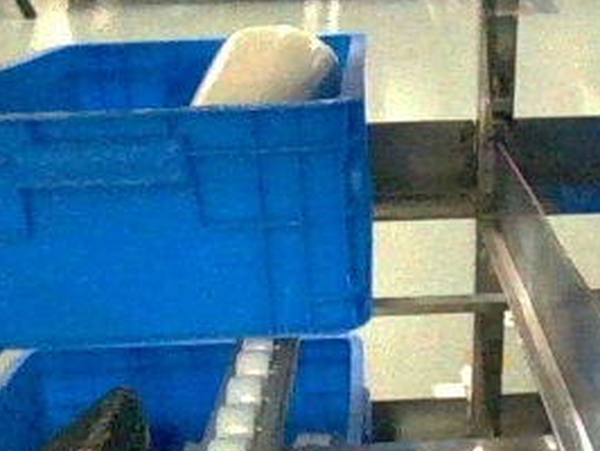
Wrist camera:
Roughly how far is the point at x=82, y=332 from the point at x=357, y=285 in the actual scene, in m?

I'd say 0.184 metres.

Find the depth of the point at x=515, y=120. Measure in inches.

Roughly 37.9 inches.

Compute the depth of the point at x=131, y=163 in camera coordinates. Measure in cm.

It's 58.5 centimetres away.

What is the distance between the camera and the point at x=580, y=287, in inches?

Estimated at 22.6 inches.

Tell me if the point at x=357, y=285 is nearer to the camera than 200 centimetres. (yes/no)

Yes.

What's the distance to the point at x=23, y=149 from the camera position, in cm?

I'd estimate 58.8 centimetres.

